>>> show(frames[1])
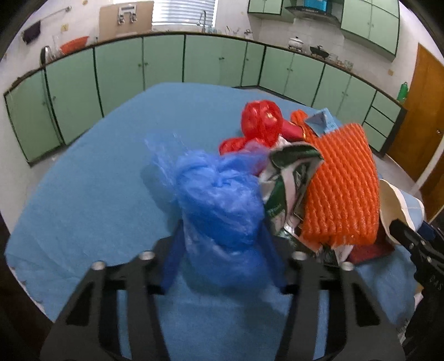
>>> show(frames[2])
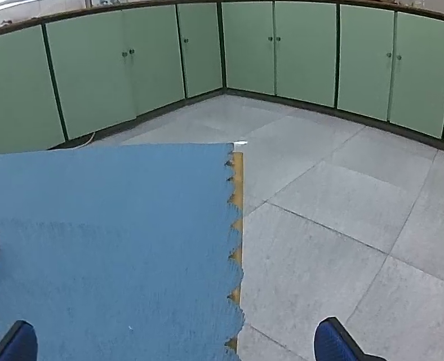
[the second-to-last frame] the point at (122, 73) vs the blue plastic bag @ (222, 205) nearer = The blue plastic bag @ (222, 205)
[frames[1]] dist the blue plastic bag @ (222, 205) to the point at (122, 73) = 158.8 centimetres
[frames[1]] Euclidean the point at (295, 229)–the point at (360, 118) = 224.2 centimetres
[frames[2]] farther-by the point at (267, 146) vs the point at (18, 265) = 152.1 centimetres
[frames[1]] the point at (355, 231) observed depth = 8.3 centimetres
